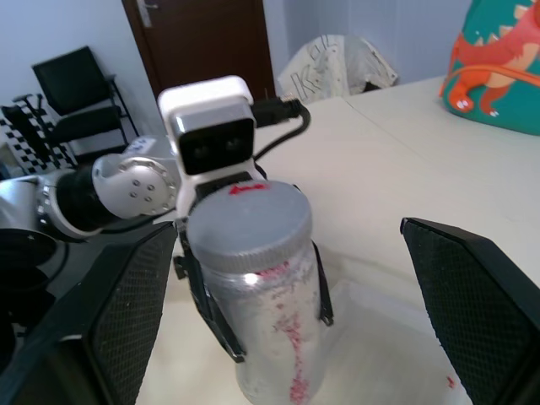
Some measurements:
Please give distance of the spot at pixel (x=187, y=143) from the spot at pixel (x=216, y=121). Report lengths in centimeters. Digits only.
2.0
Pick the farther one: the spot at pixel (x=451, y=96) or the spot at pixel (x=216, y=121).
spot at pixel (x=451, y=96)
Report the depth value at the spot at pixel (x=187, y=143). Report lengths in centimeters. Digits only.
18.1
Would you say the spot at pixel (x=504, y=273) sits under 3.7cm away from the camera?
no
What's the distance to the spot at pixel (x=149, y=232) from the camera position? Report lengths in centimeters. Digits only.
8.7
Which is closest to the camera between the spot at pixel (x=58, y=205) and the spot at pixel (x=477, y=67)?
spot at pixel (x=58, y=205)
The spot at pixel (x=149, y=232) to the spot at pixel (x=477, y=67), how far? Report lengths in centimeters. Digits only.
64.7
